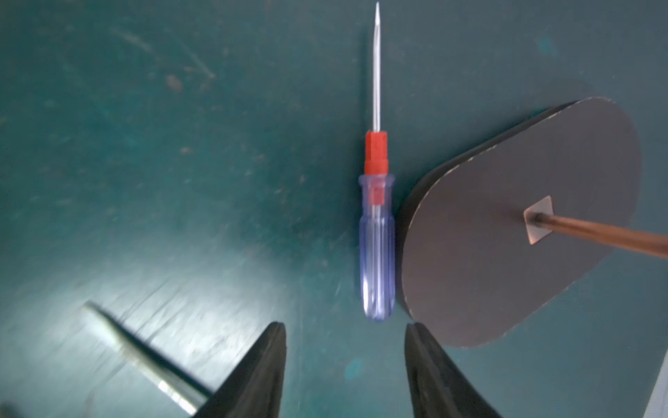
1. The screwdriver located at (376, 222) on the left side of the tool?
no
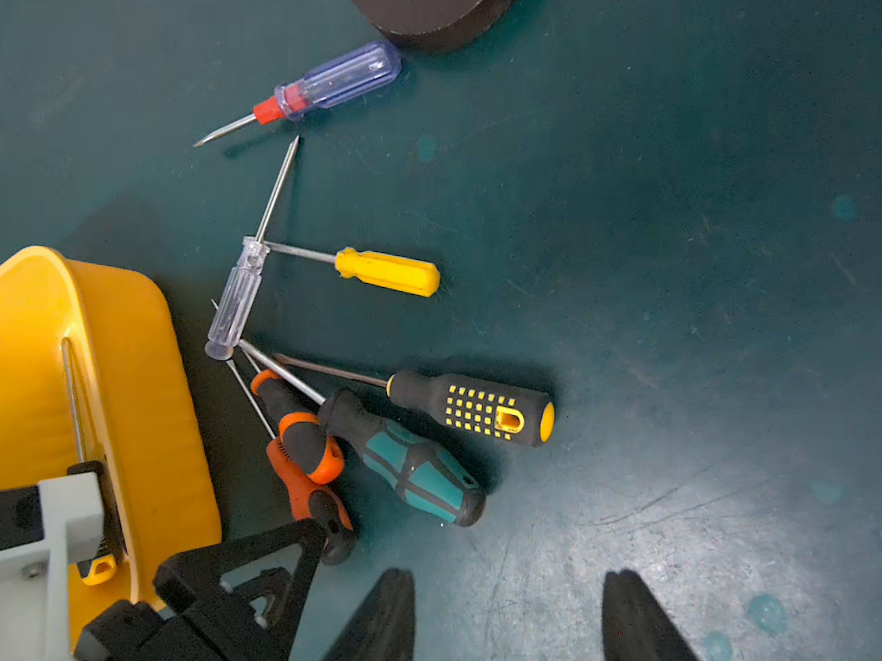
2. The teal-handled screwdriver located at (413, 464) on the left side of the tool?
yes
